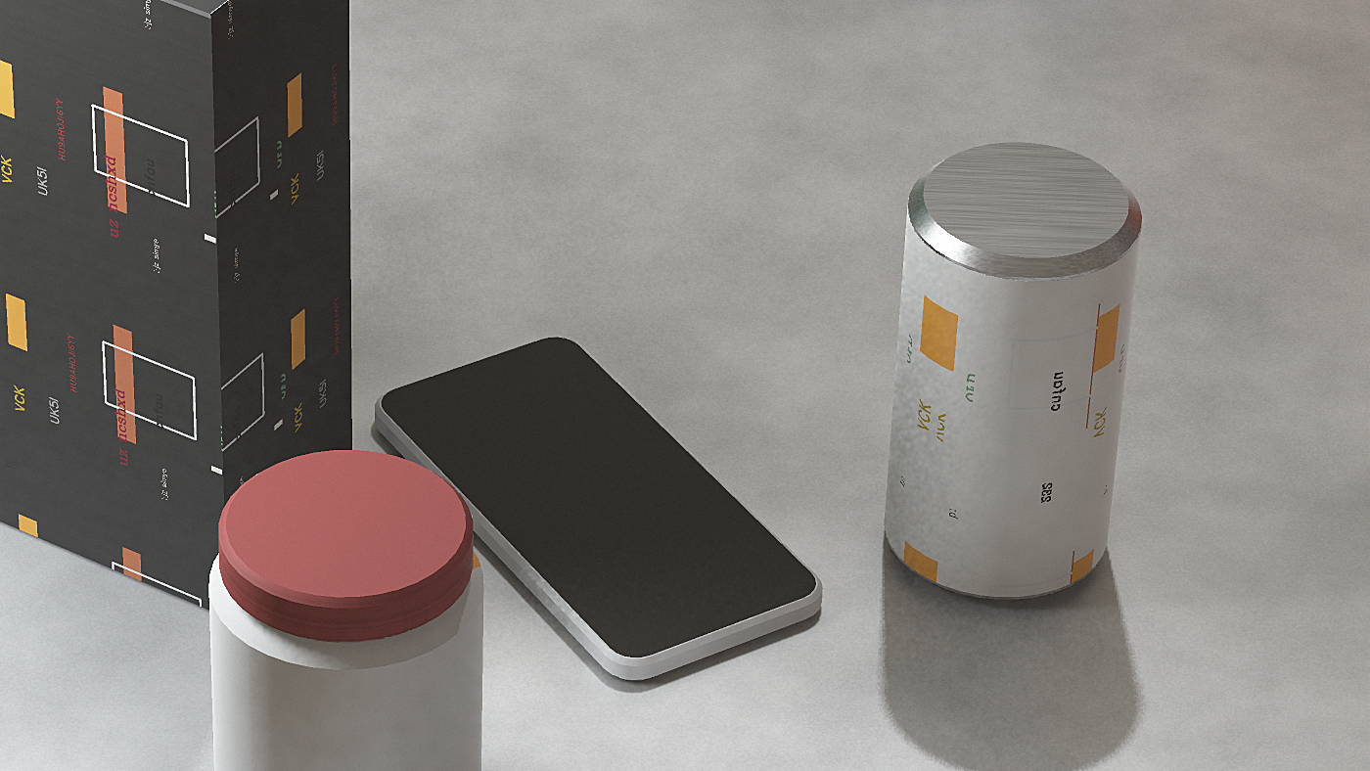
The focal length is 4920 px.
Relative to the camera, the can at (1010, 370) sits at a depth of 1.4 m.
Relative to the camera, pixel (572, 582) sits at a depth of 1.4 m.
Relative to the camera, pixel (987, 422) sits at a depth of 1.4 m.
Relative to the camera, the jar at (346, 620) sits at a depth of 1.3 m.
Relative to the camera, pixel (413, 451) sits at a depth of 1.5 m.
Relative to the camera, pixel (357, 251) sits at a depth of 1.6 m.
